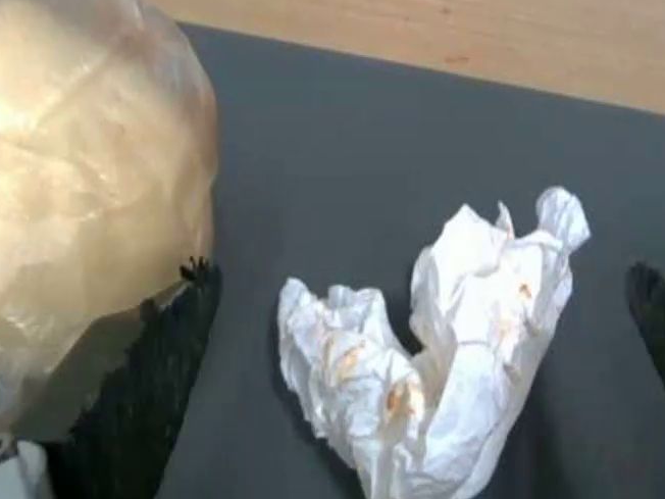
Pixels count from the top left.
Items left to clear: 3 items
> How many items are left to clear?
3 items
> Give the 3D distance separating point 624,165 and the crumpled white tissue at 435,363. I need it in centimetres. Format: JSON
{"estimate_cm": 12.3}
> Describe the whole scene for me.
A crumpled, stained piece of white paper lies on a dark grey surface, with pale wood showing along the top. A large, rounded, cream-coloured translucent object fills the upper left. Dark gripper fingers reach in from the left and right edges.
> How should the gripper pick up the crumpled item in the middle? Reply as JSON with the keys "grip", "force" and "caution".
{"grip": "pinch a raised fold between the fingers", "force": "light", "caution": "it may tear if pulled hard"}
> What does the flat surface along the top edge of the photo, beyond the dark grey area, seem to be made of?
It seems to be made of light-coloured wood.
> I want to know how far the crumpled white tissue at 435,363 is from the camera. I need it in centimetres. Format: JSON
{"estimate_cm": 9.9}
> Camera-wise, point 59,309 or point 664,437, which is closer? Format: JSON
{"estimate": "point 59,309"}
